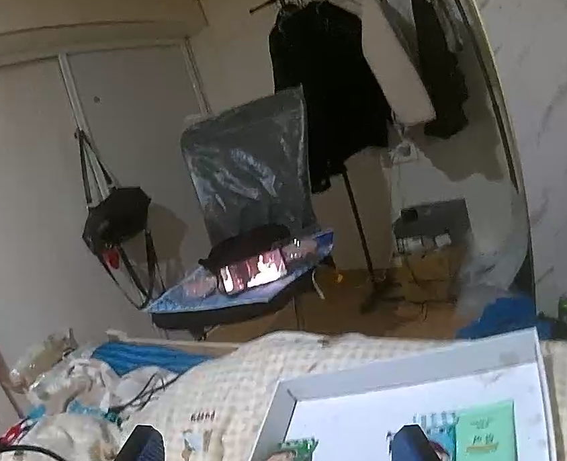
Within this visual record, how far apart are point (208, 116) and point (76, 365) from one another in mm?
924

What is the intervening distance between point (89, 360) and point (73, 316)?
54.3cm

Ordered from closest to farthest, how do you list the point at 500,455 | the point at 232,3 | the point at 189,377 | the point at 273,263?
the point at 500,455 < the point at 189,377 < the point at 273,263 < the point at 232,3

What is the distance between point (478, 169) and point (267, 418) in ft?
5.229

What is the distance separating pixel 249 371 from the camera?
494mm

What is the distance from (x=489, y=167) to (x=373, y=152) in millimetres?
540

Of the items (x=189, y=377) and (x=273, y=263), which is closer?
(x=189, y=377)

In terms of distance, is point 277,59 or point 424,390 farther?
point 277,59

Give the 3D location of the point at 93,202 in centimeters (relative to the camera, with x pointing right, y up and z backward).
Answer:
(-80.1, 14.9, -163.9)

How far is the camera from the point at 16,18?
122.7 cm

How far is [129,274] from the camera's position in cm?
165.1

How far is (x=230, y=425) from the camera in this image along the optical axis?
0.444m

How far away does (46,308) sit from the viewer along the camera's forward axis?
1.416 m

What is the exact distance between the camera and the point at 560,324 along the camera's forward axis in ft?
3.456

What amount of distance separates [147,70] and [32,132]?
73.6 cm

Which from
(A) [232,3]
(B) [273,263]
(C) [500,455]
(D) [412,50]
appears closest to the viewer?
(C) [500,455]

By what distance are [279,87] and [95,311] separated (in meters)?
1.181

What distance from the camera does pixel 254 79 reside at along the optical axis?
6.891ft

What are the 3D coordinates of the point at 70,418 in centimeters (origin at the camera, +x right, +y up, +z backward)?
(-39.7, -32.7, -63.0)

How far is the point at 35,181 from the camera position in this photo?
1.459m

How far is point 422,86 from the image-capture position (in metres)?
1.263

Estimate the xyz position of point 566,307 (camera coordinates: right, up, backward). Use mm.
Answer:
(884, -188, -1061)

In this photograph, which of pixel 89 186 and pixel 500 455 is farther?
pixel 89 186
